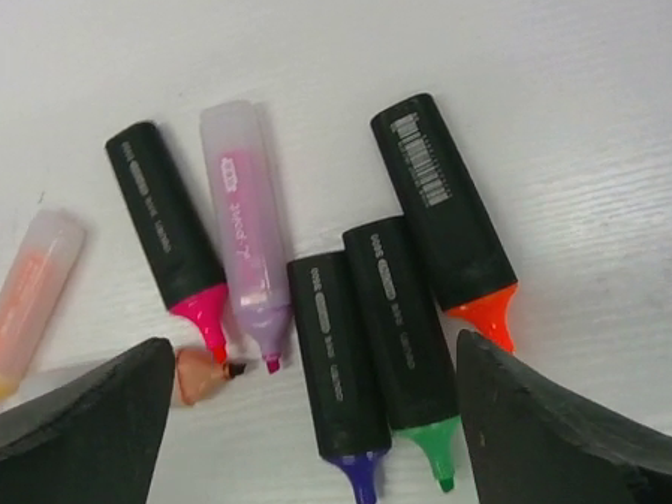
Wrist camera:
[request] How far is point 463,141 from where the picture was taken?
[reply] About 21.5 cm
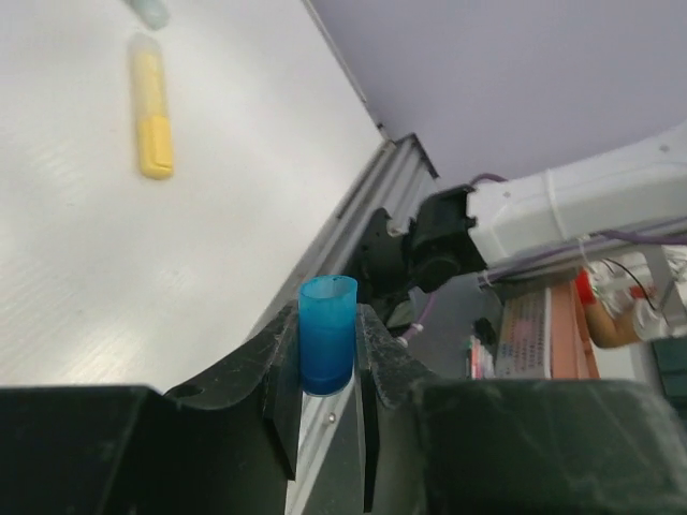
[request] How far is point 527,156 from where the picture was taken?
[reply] About 65.1 cm
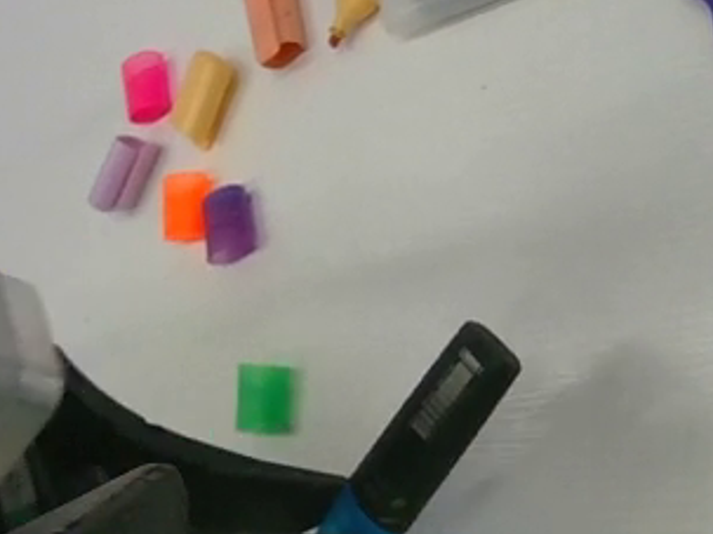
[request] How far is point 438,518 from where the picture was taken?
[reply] About 34.9 cm
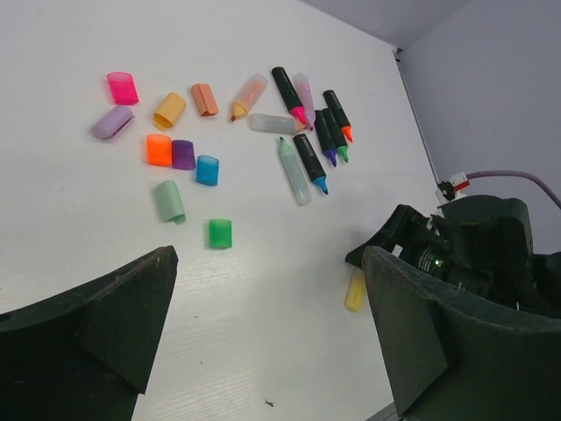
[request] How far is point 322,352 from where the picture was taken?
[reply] About 43.1 cm
